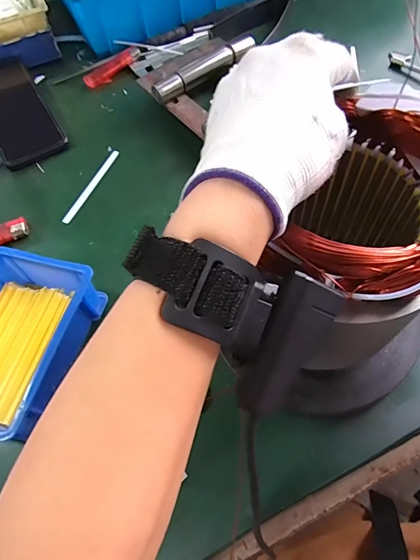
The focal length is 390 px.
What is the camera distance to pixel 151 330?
147mm

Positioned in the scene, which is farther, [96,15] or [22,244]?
[96,15]

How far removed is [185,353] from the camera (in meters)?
0.151

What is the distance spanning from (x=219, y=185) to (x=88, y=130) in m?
0.400

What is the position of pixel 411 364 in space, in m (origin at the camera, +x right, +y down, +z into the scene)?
(0.178, 0.075, 0.327)

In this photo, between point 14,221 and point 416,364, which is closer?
point 416,364

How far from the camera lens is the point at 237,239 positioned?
156 mm

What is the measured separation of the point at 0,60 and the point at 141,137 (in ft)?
0.729

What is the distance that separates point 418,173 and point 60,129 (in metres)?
0.417

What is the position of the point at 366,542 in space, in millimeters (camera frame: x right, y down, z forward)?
(188, 314, 444)

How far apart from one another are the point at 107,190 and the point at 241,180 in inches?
13.17

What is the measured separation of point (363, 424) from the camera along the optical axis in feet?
1.022

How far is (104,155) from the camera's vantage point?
0.483 meters

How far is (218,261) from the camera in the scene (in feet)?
0.497

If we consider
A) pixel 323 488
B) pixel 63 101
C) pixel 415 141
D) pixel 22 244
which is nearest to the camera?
pixel 415 141

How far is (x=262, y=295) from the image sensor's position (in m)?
0.179

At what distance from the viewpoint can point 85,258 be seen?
0.412 meters

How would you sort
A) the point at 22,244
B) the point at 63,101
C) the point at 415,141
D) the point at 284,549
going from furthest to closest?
the point at 63,101 → the point at 284,549 → the point at 22,244 → the point at 415,141

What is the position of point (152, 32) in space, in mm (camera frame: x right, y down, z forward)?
(-79, -352, 572)

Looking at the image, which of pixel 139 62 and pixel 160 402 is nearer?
pixel 160 402

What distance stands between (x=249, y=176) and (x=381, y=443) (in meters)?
0.260

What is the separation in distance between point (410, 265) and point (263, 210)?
88 millimetres

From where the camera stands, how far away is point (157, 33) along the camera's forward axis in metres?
0.573
